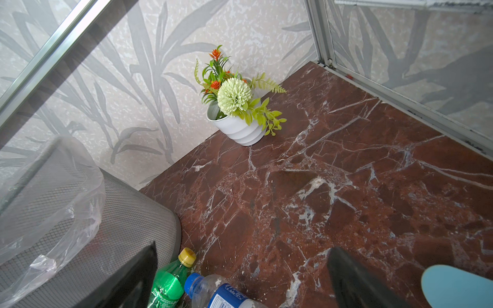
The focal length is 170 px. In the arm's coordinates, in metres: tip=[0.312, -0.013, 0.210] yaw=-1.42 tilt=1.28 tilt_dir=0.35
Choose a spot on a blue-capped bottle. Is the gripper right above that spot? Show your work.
Blue-capped bottle: pixel (209, 291)
Going straight down, the gripper lands at: (327, 294)
Offset right in the image ≈ -0.143 m
Offset up in the image ≈ 0.008 m
Image right, in the arm's axes = (cos(yaw), sin(yaw)) = (cos(-1.42), sin(-1.42)) = (0.150, -0.989)
Image up, in the arm's axes = (-sin(yaw), cos(yaw)) = (0.989, 0.150)
Move = offset right × image right + offset up × image up = -0.143 × (0.150, -0.989) + 0.008 × (0.989, 0.150) = (-0.014, 0.143) m
New position = tip + move = (0.312, -0.013) + (-0.014, 0.143) = (0.298, 0.130) m
Length of the move = √((-0.014)² + 0.143²) = 0.144 m
Lined up (within 0.02 m)? 0.144 ≥ 0.02, so no
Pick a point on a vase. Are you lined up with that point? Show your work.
Vase: pixel (245, 134)
Going straight down, the gripper lands at: (327, 294)
Offset right in the image ≈ -0.076 m
Offset up in the image ≈ 0.282 m
Image right, in the arm's axes = (cos(yaw), sin(yaw)) = (cos(-1.42), sin(-1.42)) = (0.150, -0.989)
Image up, in the arm's axes = (-sin(yaw), cos(yaw)) = (0.989, 0.150)
Move = offset right × image right + offset up × image up = -0.076 × (0.150, -0.989) + 0.282 × (0.989, 0.150) = (0.267, 0.117) m
New position = tip + move = (0.312, -0.013) + (0.267, 0.117) = (0.579, 0.104) m
Length of the move = √(0.267² + 0.117²) = 0.292 m
Lined up (within 0.02 m)? 0.292 ≥ 0.02, so no
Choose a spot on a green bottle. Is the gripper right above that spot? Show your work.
Green bottle: pixel (168, 286)
Going straight down, the gripper lands at: (327, 294)
Offset right in the image ≈ -0.245 m
Offset up in the image ≈ 0.023 m
Image right, in the arm's axes = (cos(yaw), sin(yaw)) = (cos(-1.42), sin(-1.42)) = (0.150, -0.989)
Image up, in the arm's axes = (-sin(yaw), cos(yaw)) = (0.989, 0.150)
Move = offset right × image right + offset up × image up = -0.245 × (0.150, -0.989) + 0.023 × (0.989, 0.150) = (-0.014, 0.246) m
New position = tip + move = (0.312, -0.013) + (-0.014, 0.246) = (0.298, 0.233) m
Length of the move = √((-0.014)² + 0.246²) = 0.246 m
Lined up (within 0.02 m)? 0.246 ≥ 0.02, so no
